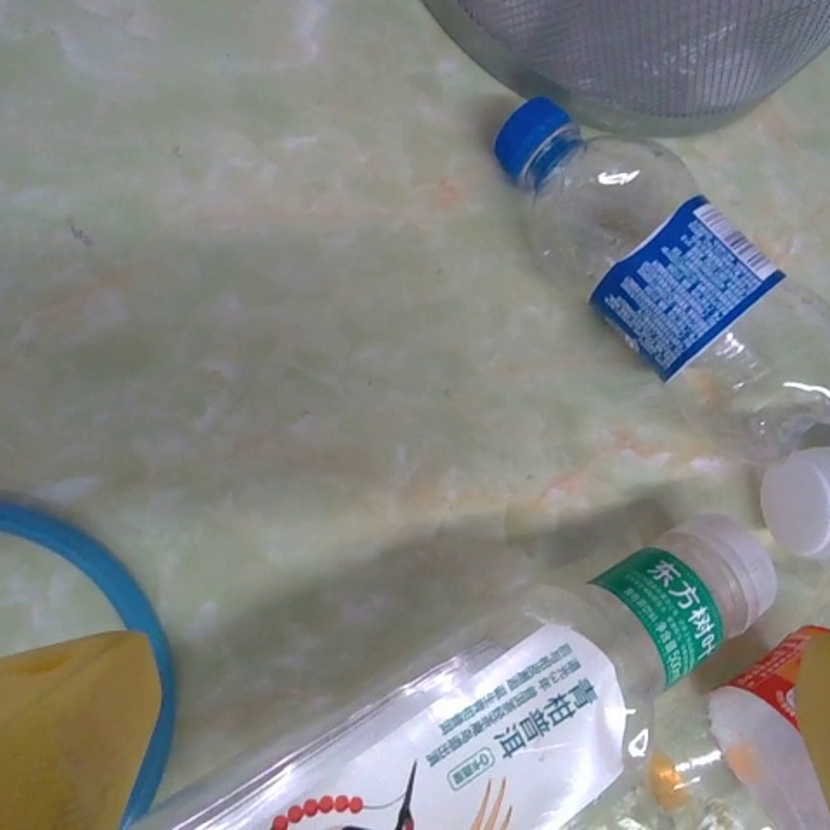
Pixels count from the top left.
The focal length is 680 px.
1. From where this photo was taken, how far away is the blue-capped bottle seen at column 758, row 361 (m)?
0.221 m.
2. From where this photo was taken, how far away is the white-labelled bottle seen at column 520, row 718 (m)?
0.175 m.
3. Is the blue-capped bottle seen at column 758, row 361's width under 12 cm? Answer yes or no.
Yes.
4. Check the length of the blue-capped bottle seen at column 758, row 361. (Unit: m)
0.154 m.
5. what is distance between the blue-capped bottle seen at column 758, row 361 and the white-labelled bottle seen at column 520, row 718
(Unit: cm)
13.3 cm.
